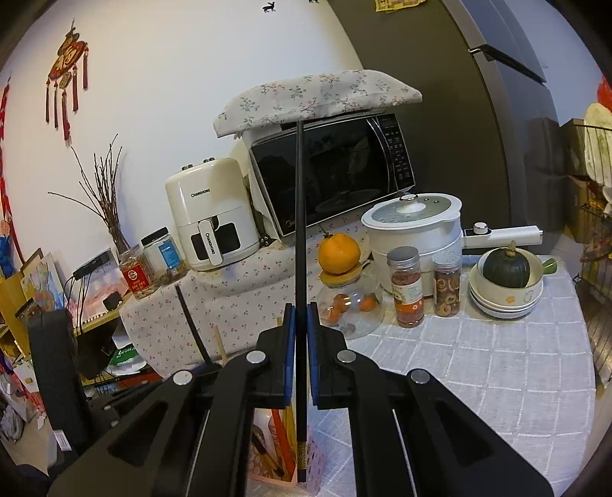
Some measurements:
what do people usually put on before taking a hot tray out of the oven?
Oven mitts
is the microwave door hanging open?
No, the microwave door is shut.
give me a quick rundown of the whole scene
It's a home kitchen area with a cloth-covered table holding a white pot, jars, stacked bowls and some produce. Behind that are a white air fryer and a microwave with a floral cover, next to a tall dark grey fridge. Red hanging decorations are on the wall at the left, and black gripper jaws are in the foreground.
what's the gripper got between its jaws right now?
It has a long, thin black stick held upright between its jaws.
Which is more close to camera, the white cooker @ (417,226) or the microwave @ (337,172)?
The white cooker
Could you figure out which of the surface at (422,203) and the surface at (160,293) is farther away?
The surface at (160,293)
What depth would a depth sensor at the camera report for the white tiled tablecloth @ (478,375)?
24 cm
